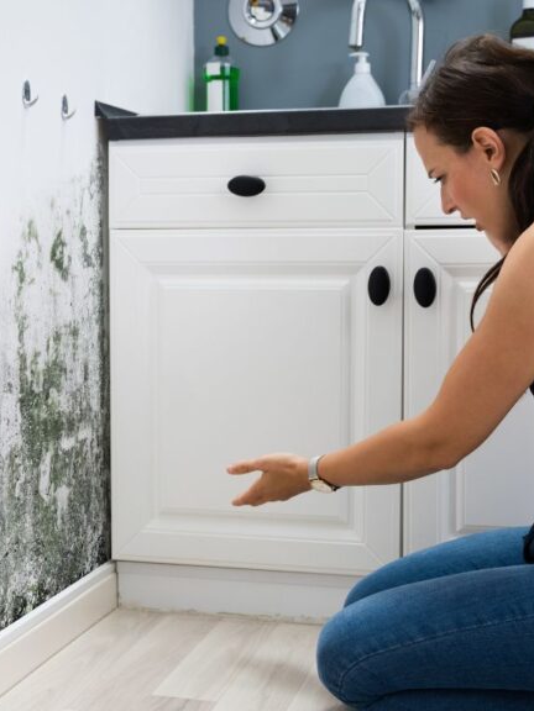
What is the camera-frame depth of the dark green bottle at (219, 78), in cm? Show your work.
Edge pixels: (220, 35), (220, 112)
True size across the view: about 16.9 cm
Size in pixels = 112 - 35 = 77 px
Focal length: about 1190 px
Distance from the camera = focal length * true size / size in pixels = 1190 * 16.9 / 77 = 261.2 cm
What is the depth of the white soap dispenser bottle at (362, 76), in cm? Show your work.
Edge pixels: (362, 51), (362, 108)
True size across the view: about 12.0 cm
Size in pixels = 108 - 51 = 57 px
Distance from the camera = focal length * true size / size in pixels = 1190 * 12.0 / 57 = 250.5 cm
